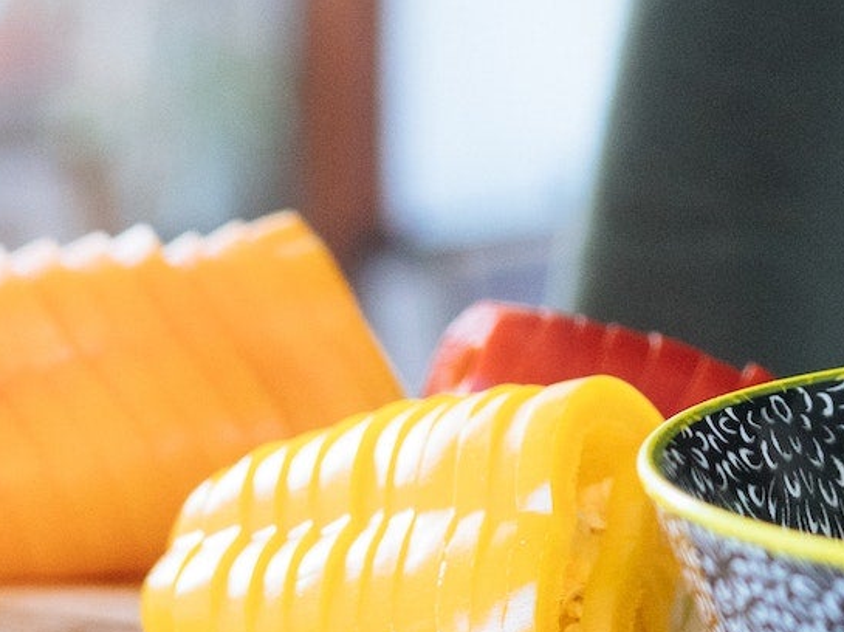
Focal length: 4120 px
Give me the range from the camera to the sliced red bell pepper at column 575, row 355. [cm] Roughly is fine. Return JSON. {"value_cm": 59}
